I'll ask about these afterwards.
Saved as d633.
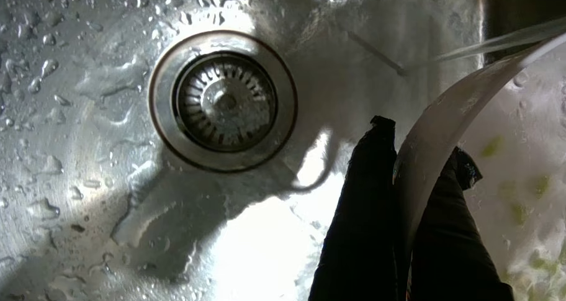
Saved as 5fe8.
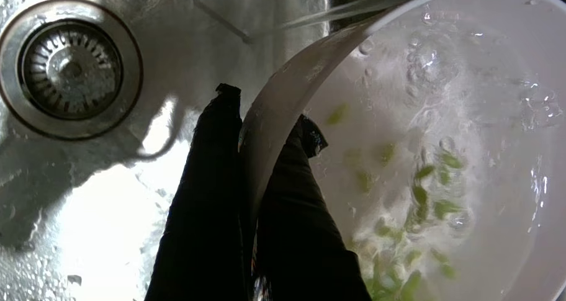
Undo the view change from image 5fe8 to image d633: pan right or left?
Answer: right
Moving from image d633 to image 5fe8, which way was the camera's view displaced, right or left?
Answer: right
